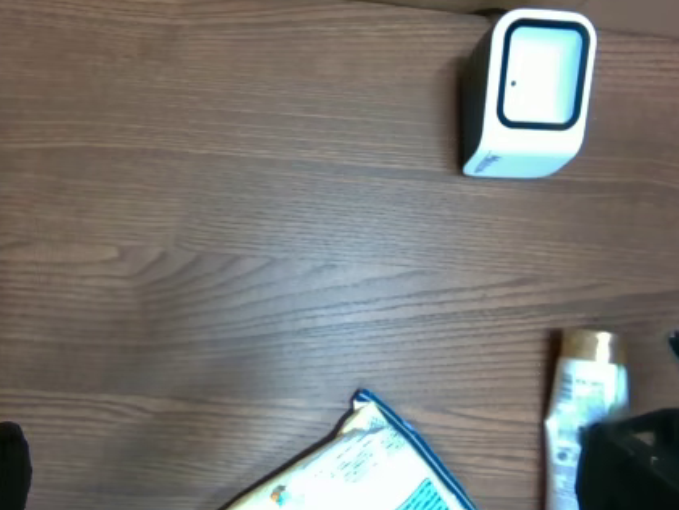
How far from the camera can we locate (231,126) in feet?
1.530

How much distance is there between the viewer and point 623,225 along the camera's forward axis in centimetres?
52.2

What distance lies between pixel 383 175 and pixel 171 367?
25.2 centimetres

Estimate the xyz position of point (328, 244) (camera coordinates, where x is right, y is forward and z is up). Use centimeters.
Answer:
(-1.1, 46.6, 0.9)

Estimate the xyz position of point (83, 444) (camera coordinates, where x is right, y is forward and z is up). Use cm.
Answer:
(-20.8, 40.4, -15.4)

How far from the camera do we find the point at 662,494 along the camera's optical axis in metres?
0.075

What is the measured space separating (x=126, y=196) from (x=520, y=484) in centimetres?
42.6

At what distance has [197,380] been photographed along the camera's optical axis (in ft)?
1.405

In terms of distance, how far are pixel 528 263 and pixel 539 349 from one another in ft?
0.257

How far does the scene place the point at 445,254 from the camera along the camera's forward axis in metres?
0.485

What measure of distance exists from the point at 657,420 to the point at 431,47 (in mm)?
368

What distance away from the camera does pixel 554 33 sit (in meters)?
0.435

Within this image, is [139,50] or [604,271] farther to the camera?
[604,271]

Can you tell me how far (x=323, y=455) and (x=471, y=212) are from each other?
9.99 inches

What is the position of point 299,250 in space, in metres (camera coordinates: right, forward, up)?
(-0.036, 0.461, 0.003)

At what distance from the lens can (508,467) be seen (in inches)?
18.36

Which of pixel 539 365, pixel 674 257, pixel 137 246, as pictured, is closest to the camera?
pixel 137 246

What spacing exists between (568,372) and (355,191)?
9.51 inches

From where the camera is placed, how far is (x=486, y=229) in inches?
19.52

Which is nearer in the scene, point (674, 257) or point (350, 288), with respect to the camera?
point (350, 288)

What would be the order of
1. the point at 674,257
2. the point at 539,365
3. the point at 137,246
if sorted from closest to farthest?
the point at 137,246 → the point at 539,365 → the point at 674,257

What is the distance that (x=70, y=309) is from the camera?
1.369 ft
